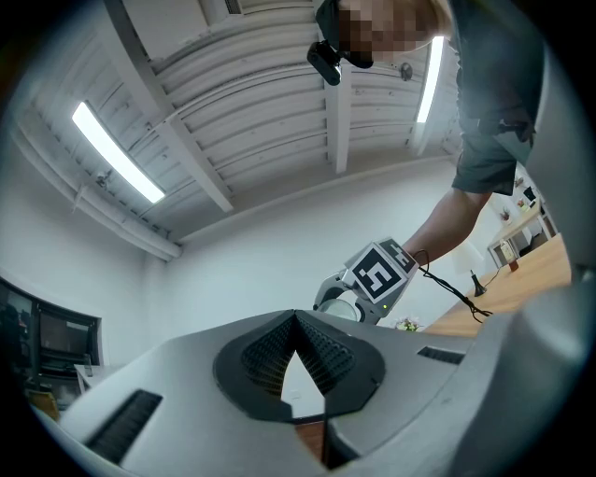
> Of the two, the point at (242, 297) and the point at (392, 177), which one is farther back?
the point at (392, 177)
> In this picture, how far from the camera is the point at (210, 287)?
1.38 meters
> The point at (210, 287) from the point at (223, 164), distance?
1.33 meters
> Which is closer: the point at (190, 214), the point at (223, 164)?
the point at (223, 164)
> Between the point at (258, 130) and the point at (242, 297), what's the distance?
1.62 meters
> How distant is the point at (190, 214) from the point at (280, 304)?
1.60 meters
> Is the point at (258, 130) nearer than 2 meters to the camera or not?
yes
